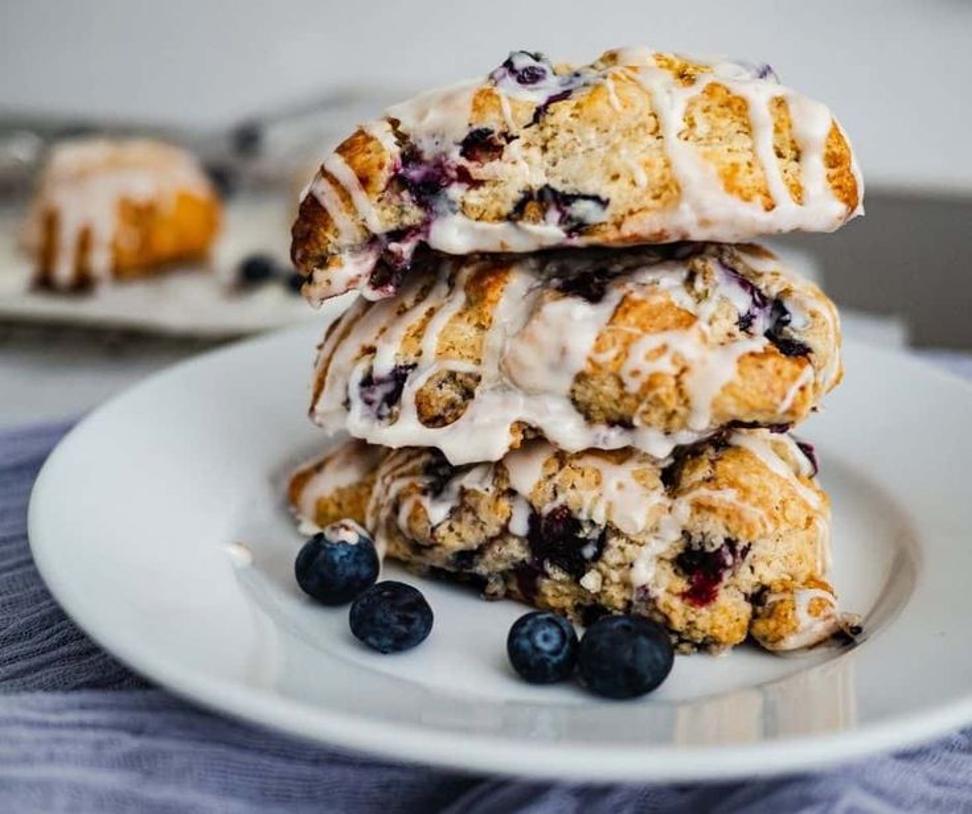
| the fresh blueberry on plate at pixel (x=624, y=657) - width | 16 mm. |
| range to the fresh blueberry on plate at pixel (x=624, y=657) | 317 mm. |
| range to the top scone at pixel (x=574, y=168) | 338 mm. |
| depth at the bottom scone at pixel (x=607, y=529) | 351 mm. |
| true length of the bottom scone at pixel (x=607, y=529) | 98 mm. |
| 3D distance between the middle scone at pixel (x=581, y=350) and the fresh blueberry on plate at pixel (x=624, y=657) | 56 mm. |
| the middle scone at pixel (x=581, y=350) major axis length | 93 mm. |
